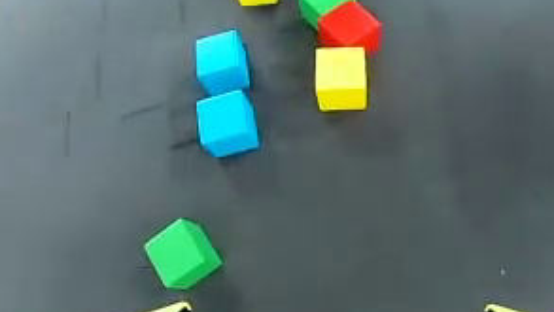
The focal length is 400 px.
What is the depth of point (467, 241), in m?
0.232
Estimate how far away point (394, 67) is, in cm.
27.0
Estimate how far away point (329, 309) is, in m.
0.226
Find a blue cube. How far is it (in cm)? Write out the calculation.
Position in the image: (227, 114)
Edge pixels: (219, 96), (233, 153)
Size in pixels = √((233 − 219)² + (153 − 96)²) = 59 px
Actual size ≈ 3.7 cm
Depth = focal length × actual size / size in pixels = 400 × 3.7 / 59 = 25.1 cm
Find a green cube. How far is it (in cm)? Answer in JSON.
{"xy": [180, 252], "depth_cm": 21.2}
